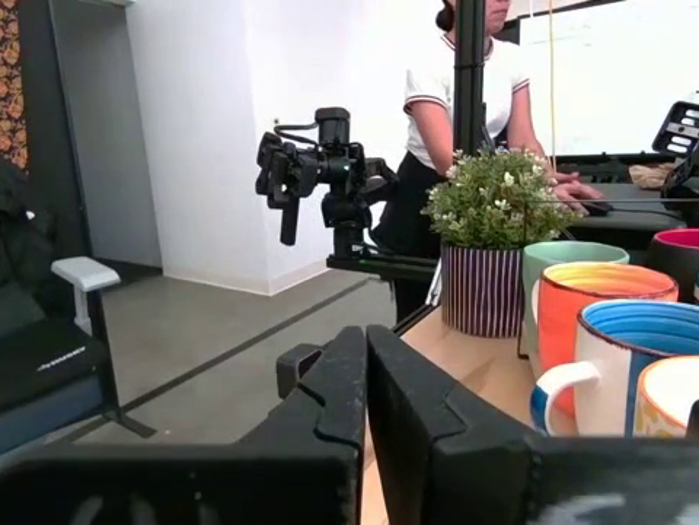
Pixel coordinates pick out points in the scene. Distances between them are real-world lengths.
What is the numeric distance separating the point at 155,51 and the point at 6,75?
1974 millimetres

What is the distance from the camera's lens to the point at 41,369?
112.4 cm

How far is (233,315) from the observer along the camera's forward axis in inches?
117.12

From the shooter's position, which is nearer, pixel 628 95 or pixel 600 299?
pixel 600 299

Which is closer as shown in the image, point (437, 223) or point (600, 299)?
point (600, 299)

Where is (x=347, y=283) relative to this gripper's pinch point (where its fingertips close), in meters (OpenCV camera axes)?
(-0.024, 0.136, 3.402)

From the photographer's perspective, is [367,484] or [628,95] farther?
[628,95]

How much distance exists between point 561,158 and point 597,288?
10.383 ft

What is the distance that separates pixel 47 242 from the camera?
1293mm

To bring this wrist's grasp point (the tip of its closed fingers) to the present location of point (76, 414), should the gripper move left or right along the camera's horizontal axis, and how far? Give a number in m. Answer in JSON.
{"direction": "left", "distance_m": 0.705}

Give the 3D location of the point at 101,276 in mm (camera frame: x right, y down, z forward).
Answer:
(-650, 36, 1198)

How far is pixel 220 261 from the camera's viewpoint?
335.9 centimetres

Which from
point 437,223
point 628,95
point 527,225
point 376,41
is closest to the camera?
point 527,225

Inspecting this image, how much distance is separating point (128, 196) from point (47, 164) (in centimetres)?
224.6

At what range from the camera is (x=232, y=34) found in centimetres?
277.1

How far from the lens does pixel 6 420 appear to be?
1.02 m

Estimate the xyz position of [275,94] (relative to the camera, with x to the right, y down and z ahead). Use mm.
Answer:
(-454, -1035, 2896)

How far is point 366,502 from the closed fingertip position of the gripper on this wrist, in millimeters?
283

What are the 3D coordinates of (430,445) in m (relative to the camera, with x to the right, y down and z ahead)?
(0.011, 0.024, 0.063)

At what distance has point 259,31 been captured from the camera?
275.9cm

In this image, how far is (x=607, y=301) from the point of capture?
1.029 feet

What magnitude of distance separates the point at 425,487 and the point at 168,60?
3.51m

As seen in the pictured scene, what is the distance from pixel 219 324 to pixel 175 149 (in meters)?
1.31

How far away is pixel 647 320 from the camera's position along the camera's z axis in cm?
30.1

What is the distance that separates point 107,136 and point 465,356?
143.63 inches

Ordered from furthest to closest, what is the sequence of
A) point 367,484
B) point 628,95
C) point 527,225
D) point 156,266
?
1. point 156,266
2. point 628,95
3. point 527,225
4. point 367,484

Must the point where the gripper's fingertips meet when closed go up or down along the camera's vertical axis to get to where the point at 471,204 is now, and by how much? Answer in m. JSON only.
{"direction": "up", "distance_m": 0.089}
